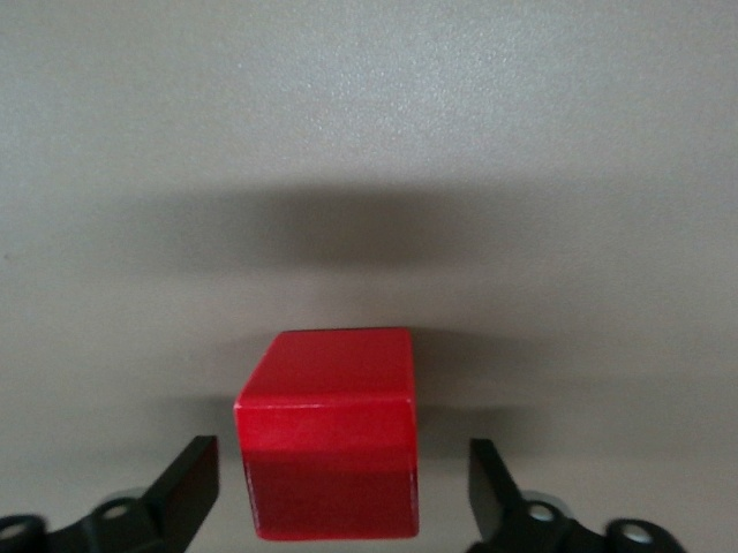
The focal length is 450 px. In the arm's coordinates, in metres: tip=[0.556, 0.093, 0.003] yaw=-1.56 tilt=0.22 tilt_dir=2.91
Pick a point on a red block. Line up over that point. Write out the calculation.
Red block: at (331, 445)
Spot straight below the gripper: (344, 450)
Gap right in the image ≈ 0.001 m
Gap up in the image ≈ 0.029 m
Image right, in the arm's axes = (cos(yaw), sin(yaw)) = (cos(-1.56), sin(-1.56)) = (0.011, -1.000)
Image up, in the arm's axes = (-sin(yaw), cos(yaw)) = (1.000, 0.011)
Move = gap right × image right + gap up × image up = 0.001 × (0.011, -1.000) + 0.029 × (1.000, 0.011) = (0.029, -0.001) m
New position = tip + move = (0.556, 0.093) + (0.029, -0.001) = (0.585, 0.092) m
Length of the move = √(0.029² + (-0.001)²) = 0.029 m
Already lined up (within 0.02 m)? 0.029 ≥ 0.02, so no
